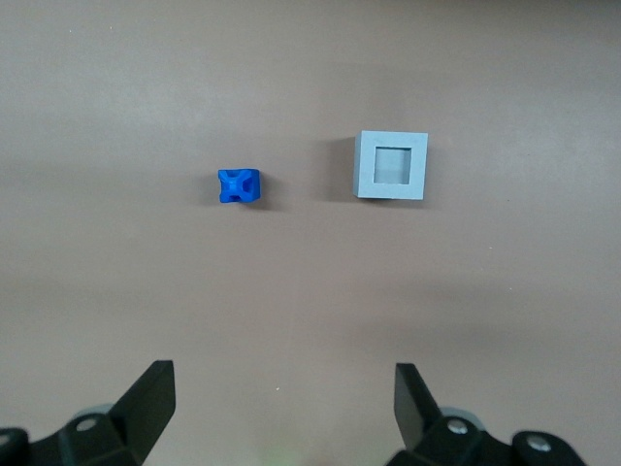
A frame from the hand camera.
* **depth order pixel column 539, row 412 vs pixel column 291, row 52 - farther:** pixel column 539, row 412
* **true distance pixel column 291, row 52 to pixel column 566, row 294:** 594 millimetres
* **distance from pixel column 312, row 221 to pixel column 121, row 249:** 310 millimetres
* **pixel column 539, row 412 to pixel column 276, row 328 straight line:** 486 millimetres
